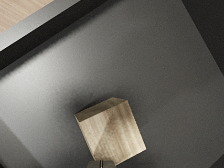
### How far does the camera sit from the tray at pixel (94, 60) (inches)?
6.2 inches

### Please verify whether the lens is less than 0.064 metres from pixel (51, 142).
Nope

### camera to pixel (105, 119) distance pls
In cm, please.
12.3 centimetres

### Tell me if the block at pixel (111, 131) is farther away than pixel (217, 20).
Nope

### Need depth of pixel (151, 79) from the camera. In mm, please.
174 millimetres

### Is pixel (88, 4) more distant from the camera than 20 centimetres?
Nope

